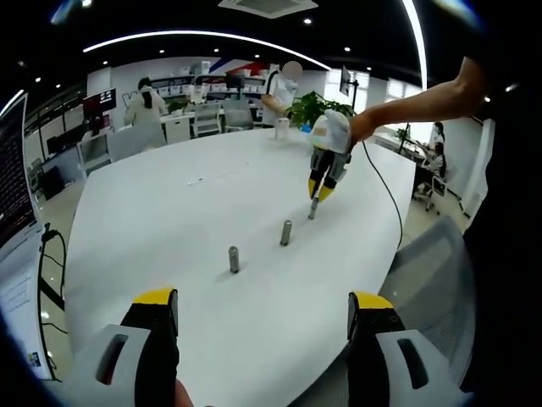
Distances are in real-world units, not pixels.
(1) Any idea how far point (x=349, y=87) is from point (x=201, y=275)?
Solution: 258 centimeters.
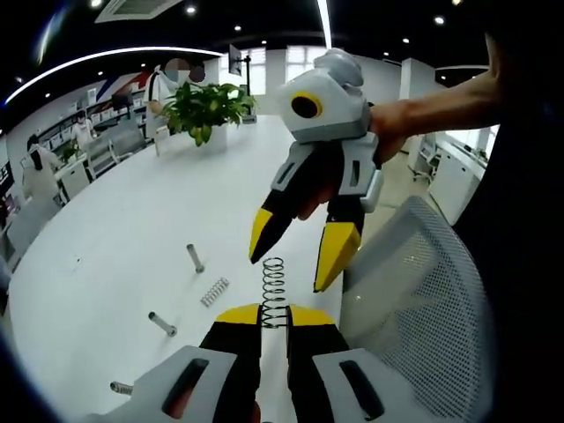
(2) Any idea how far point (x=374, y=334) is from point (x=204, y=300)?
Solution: 27 centimeters.
